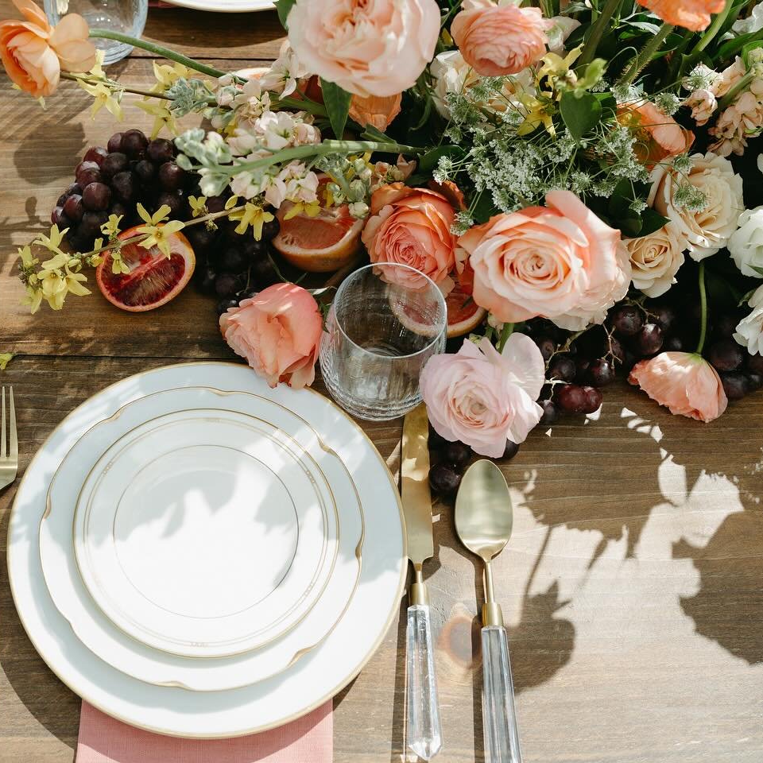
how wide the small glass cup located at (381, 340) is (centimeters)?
I'd put it at 7.5 cm.
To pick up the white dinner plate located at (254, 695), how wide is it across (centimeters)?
Around 23.3 cm across.
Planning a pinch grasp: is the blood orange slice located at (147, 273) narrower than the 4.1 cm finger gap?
No.
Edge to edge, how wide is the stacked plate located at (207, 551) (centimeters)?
I'd put it at 23.8 cm.
